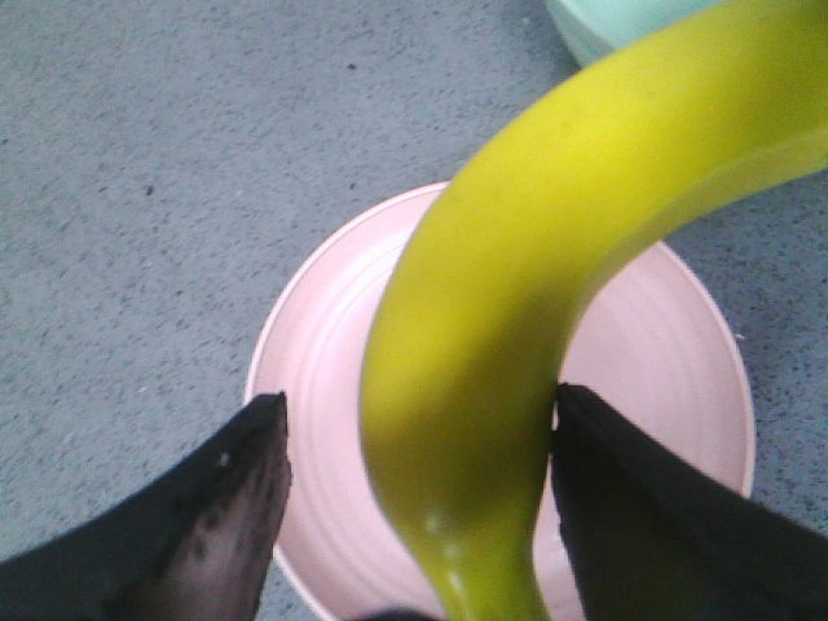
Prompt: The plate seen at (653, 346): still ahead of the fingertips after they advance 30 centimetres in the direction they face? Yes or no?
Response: No

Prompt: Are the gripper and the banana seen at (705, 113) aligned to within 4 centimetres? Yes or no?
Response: No

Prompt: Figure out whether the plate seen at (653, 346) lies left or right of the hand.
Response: My answer: right.

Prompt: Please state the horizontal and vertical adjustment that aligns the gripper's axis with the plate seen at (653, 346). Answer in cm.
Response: To line the gripper up with the plate seen at (653, 346) in its own frame, it should move 10.0 centimetres to the right and 4.3 centimetres down.

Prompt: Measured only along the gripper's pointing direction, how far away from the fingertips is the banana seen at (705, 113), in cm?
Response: Approx. 1.1 centimetres.

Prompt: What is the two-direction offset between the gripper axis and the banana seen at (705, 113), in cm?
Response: Shift 4.8 centimetres to the right and 6.1 centimetres up.

